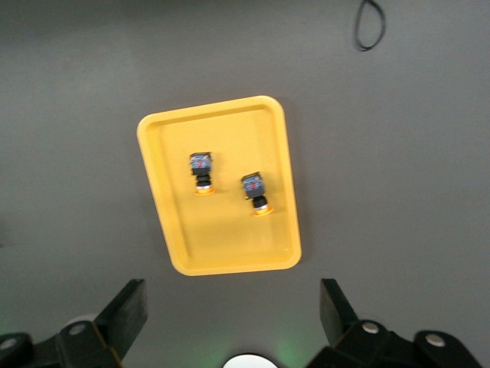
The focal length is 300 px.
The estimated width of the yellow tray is 11 in.
